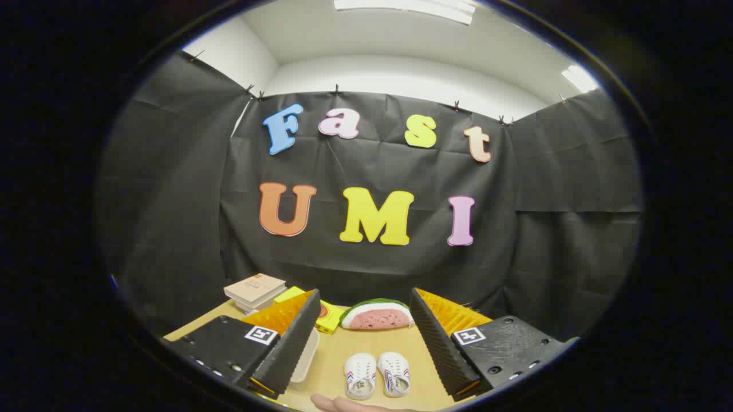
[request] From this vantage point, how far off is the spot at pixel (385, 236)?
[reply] roughly 84.9 cm
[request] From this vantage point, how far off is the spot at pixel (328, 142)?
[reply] roughly 88.4 cm
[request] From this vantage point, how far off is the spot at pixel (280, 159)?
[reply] roughly 87.9 cm
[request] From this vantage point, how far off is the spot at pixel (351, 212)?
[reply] roughly 85.7 cm
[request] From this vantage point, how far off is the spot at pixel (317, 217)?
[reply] roughly 85.3 cm
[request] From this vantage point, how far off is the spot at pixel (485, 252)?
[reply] roughly 84.4 cm
